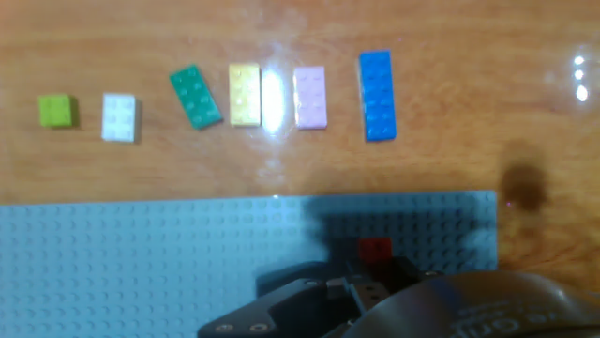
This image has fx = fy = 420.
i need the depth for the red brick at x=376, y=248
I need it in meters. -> 0.195 m
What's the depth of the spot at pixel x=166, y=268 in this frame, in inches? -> 9.2 in
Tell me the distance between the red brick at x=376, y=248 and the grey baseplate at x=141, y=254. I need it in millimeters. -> 129 mm
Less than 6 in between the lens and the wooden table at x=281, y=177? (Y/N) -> N
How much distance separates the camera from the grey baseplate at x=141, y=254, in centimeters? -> 23.3 cm
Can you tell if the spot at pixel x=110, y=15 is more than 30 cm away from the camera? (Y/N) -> N
